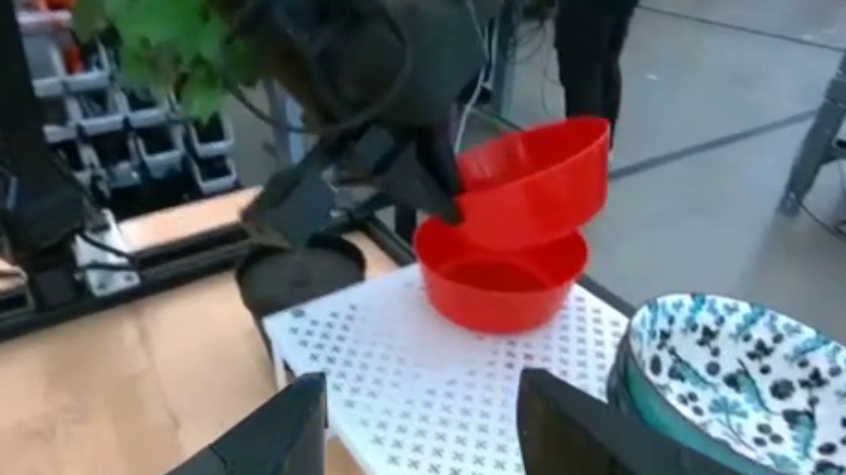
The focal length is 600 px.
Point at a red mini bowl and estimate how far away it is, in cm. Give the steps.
Pixel: (531, 198)
Opposite edges: (459, 206), (606, 169)
Span in pixels = √((606 - 459)² + (206 - 169)²) = 152 px
Real span ≈ 8.6 cm
Distance = focal length · real span / span in pixels = 600 · 8.6 / 152 = 33.9 cm
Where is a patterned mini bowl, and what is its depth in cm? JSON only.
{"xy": [732, 377], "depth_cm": 30.8}
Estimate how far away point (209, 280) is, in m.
0.707
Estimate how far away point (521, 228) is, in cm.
34.7
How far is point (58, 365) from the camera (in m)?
0.596
